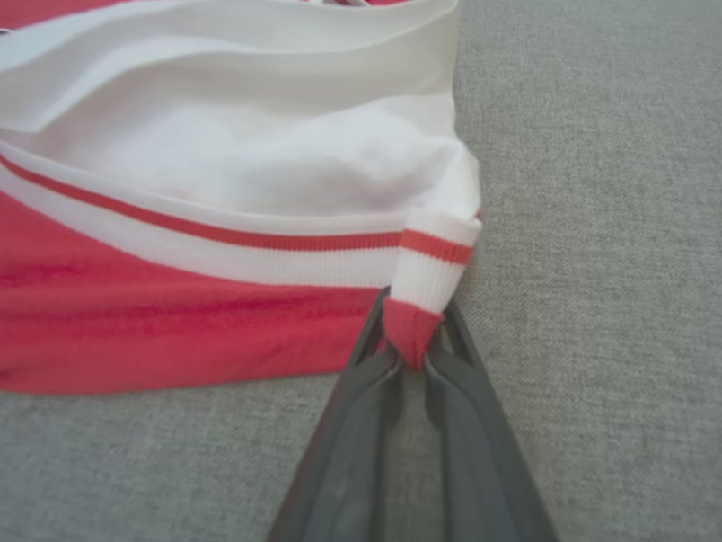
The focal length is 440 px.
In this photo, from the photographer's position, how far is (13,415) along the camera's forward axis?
10.3 centimetres

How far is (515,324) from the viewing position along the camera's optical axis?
10.1 centimetres

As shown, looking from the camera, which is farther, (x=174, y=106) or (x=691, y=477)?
(x=174, y=106)

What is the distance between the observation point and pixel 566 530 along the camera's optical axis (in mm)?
76

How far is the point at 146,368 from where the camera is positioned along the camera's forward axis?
108mm

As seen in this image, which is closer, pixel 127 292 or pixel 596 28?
pixel 127 292

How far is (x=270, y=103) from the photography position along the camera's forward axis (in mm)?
124

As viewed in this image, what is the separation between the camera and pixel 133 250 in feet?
0.393

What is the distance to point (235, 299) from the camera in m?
0.111

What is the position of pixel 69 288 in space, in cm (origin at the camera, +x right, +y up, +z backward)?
(-7.1, -0.4, -11.7)

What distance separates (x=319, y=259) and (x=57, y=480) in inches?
2.75

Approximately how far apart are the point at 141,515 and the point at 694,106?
20.5cm

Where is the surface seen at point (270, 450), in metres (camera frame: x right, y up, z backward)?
(-0.018, -0.037, -0.092)

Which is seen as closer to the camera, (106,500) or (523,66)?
(106,500)

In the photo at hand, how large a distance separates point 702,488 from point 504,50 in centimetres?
17.1

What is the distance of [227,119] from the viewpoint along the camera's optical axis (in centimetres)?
12.4

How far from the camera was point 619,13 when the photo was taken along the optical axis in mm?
204

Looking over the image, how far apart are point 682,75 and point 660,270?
0.357 ft

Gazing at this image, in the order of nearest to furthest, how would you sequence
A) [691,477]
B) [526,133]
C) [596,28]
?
[691,477]
[526,133]
[596,28]

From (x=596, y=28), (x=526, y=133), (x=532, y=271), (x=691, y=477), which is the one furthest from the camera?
(x=596, y=28)

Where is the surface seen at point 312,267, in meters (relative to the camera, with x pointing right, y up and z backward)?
(-0.011, 0.001, -0.110)

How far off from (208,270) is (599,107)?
140mm
